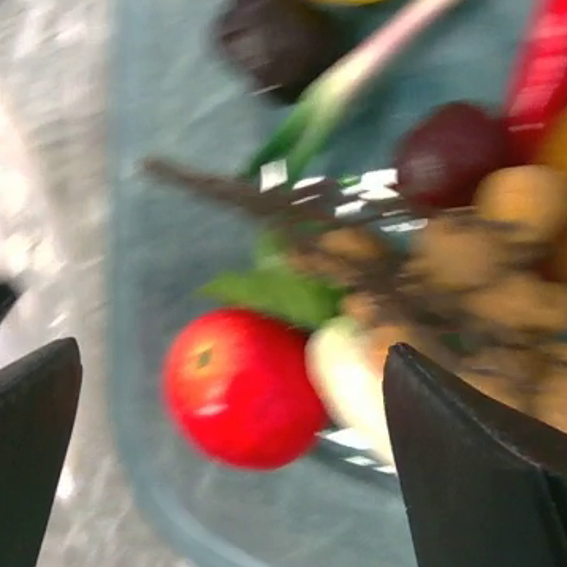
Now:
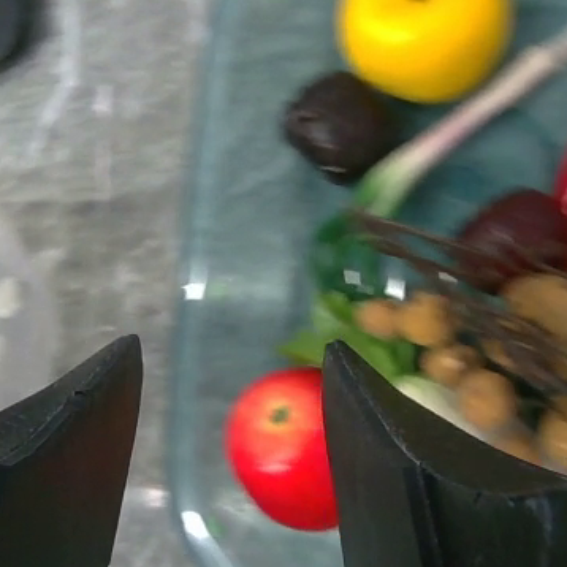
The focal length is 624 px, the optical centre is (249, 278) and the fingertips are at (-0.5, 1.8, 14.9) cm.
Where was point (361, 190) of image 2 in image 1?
[297, 111]
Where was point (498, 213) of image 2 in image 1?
[421, 137]
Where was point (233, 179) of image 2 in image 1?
[164, 108]
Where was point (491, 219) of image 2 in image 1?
[414, 144]
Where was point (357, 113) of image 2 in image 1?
[286, 22]
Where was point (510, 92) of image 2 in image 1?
out of view
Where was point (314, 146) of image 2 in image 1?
[242, 65]
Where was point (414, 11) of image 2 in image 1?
out of view
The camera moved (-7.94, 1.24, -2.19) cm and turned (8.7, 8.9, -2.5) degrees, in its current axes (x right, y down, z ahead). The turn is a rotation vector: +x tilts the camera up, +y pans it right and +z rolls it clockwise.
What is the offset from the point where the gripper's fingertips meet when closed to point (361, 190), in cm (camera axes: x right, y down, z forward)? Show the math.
Same point in image 1: (297, 111)
Lens distortion: small
Without the rotation = (297, 111) rotated by (-8.7, -8.9, 2.5) degrees = (205, 210)
Disparity in x = 205 - 361 = -156 px
Pixels from centre = 205 - 249 = -44 px
Depth = (focal length * move right - pixels from centre * move ahead) / disparity = (624 * (-7.94) - (-44) * (-2.19)) / (-156) = (-4954.56 - 96.36) / (-156) = -5050.92 / (-156) = 32.4 cm
Right of the camera = (x - centre x) * depth / focal length = (361 - 249) * 32.4 / 624 = 5.8 cm
Down from the camera = (y - centre y) * depth / focal length = (190 - 278) * 32.4 / 624 = -4.6 cm
Offset = (right, down, depth) - fingertips = (5.8, -4.6, 32.4) - (-0.5, 1.8, 14.9) = (6.3, -6.4, 17.5) cm
Between the fingers? no
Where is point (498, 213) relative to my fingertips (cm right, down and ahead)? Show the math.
Same point in image 1: (421, 137)
Lens distortion: small
Without the rotation = (421, 137) rotated by (-8.7, -8.9, 2.5) degrees = (321, 242)
Disparity in x = 321 - 498 = -177 px
Pixels from centre = 321 - 249 = 72 px
Depth = (focal length * move right - pixels from centre * move ahead) / disparity = (624 * (-7.94) - 72 * (-2.19)) / (-177) = (-4954.56 - (-157.68)) / (-177) = -4796.88 / (-177) = 27.1 cm
Right of the camera = (x - centre x) * depth / focal length = (498 - 249) * 27.1 / 624 = 10.8 cm
Down from the camera = (y - centre y) * depth / focal length = (213 - 278) * 27.1 / 624 = -2.8 cm
Offset = (right, down, depth) - fingertips = (10.8, -2.8, 27.1) - (-0.5, 1.8, 14.9) = (11.3, -4.6, 12.2) cm
Between the fingers? no
